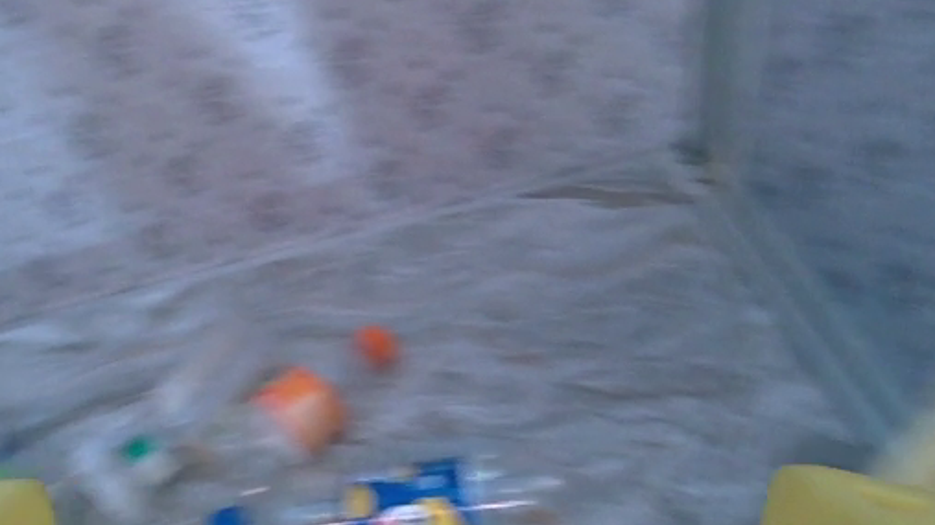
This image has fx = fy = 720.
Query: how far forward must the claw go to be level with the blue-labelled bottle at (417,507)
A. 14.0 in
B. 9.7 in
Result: B. 9.7 in
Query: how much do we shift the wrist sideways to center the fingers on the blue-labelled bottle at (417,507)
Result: 0.4 in right
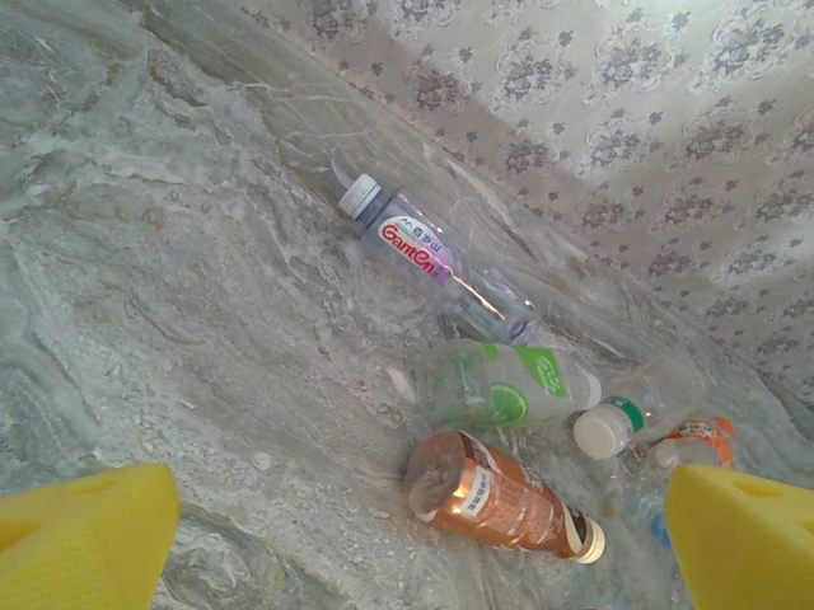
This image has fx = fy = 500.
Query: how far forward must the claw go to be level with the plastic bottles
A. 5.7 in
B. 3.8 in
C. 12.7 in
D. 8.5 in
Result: D. 8.5 in
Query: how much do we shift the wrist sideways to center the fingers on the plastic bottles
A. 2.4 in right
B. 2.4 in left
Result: A. 2.4 in right
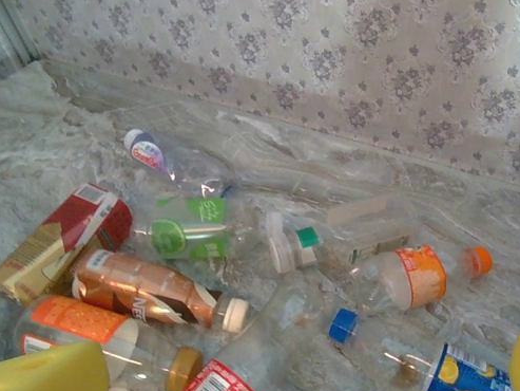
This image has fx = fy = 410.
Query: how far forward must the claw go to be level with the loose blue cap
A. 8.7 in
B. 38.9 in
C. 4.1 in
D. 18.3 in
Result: A. 8.7 in
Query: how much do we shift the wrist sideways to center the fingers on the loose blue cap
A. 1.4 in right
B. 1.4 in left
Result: A. 1.4 in right
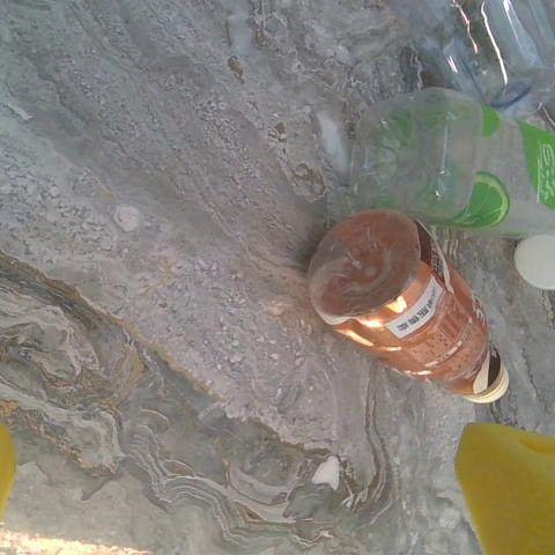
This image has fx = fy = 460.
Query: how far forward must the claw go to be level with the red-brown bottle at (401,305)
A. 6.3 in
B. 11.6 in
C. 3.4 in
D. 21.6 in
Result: C. 3.4 in
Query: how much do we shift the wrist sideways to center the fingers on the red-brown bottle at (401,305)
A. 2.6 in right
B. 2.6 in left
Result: A. 2.6 in right
